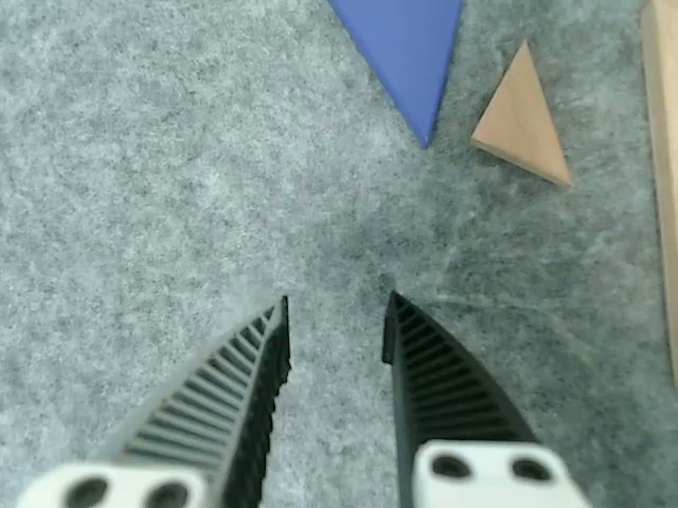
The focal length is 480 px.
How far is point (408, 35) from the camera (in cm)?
14.7
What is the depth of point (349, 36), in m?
0.157
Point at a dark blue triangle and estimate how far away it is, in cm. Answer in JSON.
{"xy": [408, 48], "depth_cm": 14.7}
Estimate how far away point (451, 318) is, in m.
0.151
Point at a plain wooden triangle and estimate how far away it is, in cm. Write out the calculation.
Position in the image: (524, 121)
Edge pixels: (472, 137), (548, 113)
Apparent size = sqrt((548 - 472)**2 + (137 - 113)**2) = 80 px
Actual size ~ 2.3 cm
Depth = focal length * actual size / apparent size = 480 * 2.3 / 80 = 13.8 cm
